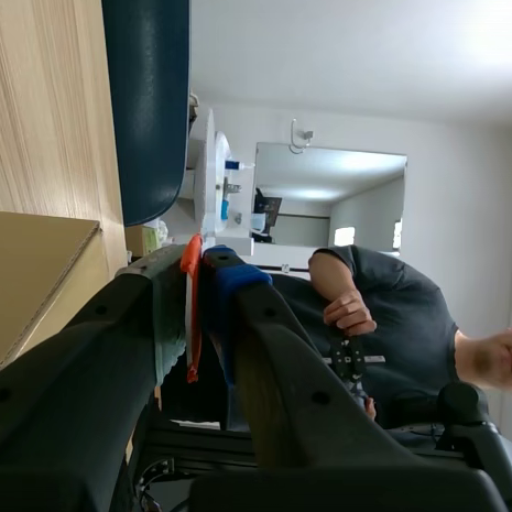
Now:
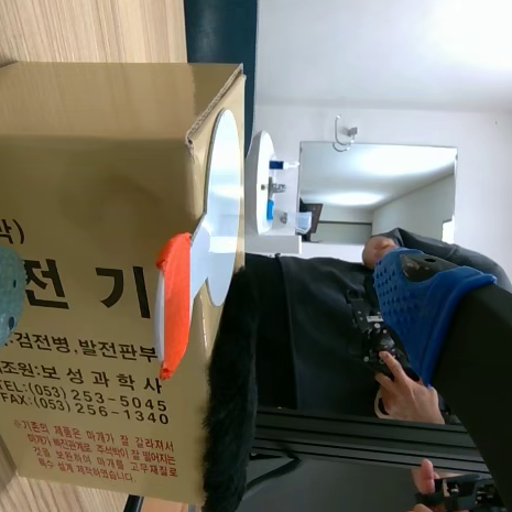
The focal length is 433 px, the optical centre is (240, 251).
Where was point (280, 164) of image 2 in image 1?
[235, 165]
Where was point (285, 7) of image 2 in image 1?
[241, 11]
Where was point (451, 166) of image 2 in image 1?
[402, 171]
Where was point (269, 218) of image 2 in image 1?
[223, 218]
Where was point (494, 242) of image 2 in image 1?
[439, 247]
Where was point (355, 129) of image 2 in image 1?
[310, 133]
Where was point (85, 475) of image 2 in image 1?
out of view
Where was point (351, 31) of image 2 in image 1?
[306, 39]
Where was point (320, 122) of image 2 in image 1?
[277, 124]
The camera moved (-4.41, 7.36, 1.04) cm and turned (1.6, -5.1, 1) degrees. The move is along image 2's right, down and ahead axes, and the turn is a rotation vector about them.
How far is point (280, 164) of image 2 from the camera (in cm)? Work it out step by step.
Same point in image 1: (235, 165)
Lens distortion: small
Corrected for the turn = (235, 165) rotated by (-1.6, 5.1, -1) degrees = (272, 177)
Parallax in y = 177 - 164 = 13 px
Pixels from centre = 177 - 251 = -74 px
Depth = (focal length * move down - pixels from centre * move ahead) / parallax = (433 * 7.36 - (-74) * 1.04) / 13 = (3186.88 - (-76.96)) / 13 = 3263.84 / 13 = 251.1 cm
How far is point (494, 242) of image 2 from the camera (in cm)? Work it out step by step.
Same point in image 1: (439, 247)
Lens distortion: small
Corrected for the turn = (439, 247) rotated by (-1.6, 5.1, -1) degrees = (488, 255)
Parallax in y = 255 - 242 = 13 px
Pixels from centre = 255 - 251 = 4 px
Depth = (focal length * move down - pixels from centre * move ahead) / parallax = (433 * 7.36 - 4 * 1.04) / 13 = (3186.88 - 4.16) / 13 = 3182.72 / 13 = 244.8 cm
